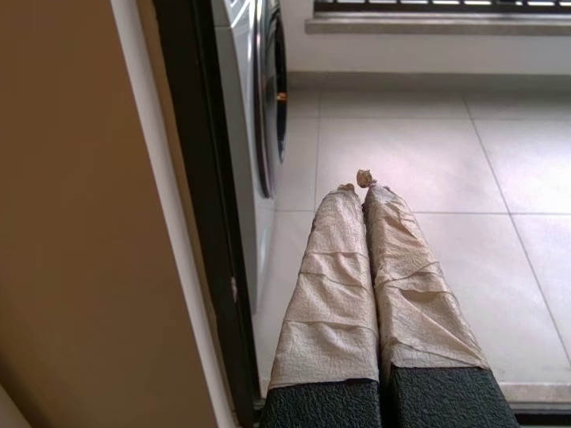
- Need to know the nearer one: the spot at pixel 494,338 or the spot at pixel 446,43. Answer in a sentence.
- The spot at pixel 494,338 is in front.
- If I'm looking through this camera, how far away is the spot at pixel 237,218 in cm? A rough figure will do. Answer in a sentence.
- It's about 65 cm away.
- Could you figure out which of the spot at pixel 542,72 and the spot at pixel 59,216 is farther away? Answer in a sentence.
- The spot at pixel 542,72 lies farther out.
